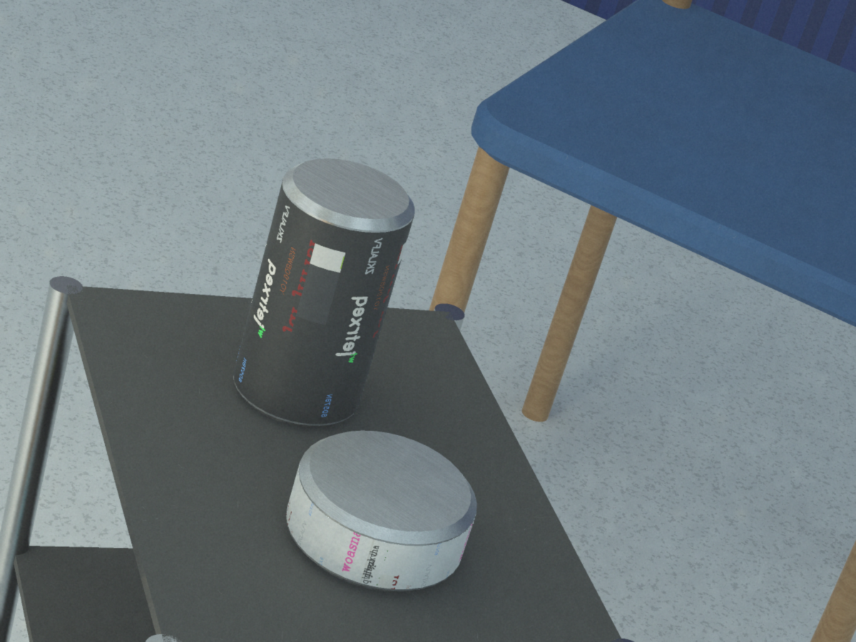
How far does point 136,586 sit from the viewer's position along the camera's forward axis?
1218 millimetres

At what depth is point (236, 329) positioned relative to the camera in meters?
1.14

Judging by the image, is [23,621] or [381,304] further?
[23,621]

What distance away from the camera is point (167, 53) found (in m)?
2.68

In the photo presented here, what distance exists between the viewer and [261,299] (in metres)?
1.06

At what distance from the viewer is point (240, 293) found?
223.3cm

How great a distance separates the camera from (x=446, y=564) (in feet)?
3.24

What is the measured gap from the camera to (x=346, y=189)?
104.0 cm

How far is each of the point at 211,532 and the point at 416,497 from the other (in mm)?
95

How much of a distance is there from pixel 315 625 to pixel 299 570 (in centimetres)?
3.8

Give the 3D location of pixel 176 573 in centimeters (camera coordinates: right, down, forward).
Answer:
(-11.1, 11.2, 95.4)

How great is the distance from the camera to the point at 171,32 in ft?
8.99

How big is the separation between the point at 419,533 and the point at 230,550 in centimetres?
8.7

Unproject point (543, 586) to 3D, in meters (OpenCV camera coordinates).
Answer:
(0.055, 0.125, 1.017)

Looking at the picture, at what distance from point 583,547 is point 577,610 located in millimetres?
999

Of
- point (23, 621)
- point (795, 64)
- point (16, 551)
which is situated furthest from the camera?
point (795, 64)

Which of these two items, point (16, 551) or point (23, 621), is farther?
point (23, 621)

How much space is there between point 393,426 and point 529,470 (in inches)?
2.88

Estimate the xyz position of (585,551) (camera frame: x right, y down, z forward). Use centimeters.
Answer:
(14.6, 21.3, 199.7)

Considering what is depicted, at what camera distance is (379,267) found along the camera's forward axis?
1.03 metres

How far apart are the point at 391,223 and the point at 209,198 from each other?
1.39 m

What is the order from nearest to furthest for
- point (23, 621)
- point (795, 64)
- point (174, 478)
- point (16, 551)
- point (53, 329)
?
point (174, 478)
point (53, 329)
point (16, 551)
point (23, 621)
point (795, 64)
